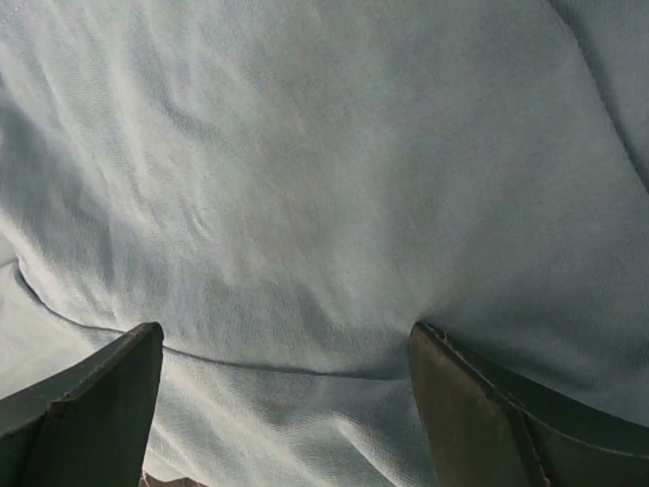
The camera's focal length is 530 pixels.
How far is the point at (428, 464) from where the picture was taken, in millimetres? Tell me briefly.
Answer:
145 millimetres from the camera.
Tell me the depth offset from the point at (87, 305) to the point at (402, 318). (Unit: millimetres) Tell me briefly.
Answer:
My estimate is -45 millimetres.
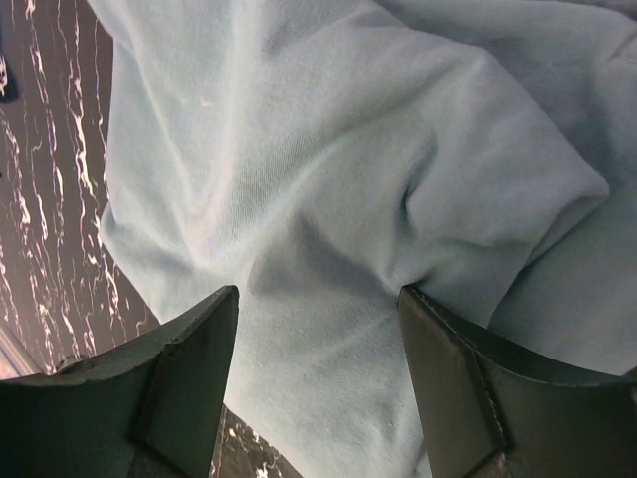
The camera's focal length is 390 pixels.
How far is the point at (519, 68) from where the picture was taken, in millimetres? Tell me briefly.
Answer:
112 millimetres from the camera.
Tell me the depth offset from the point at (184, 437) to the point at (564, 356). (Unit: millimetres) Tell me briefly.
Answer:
My estimate is 29 millimetres.
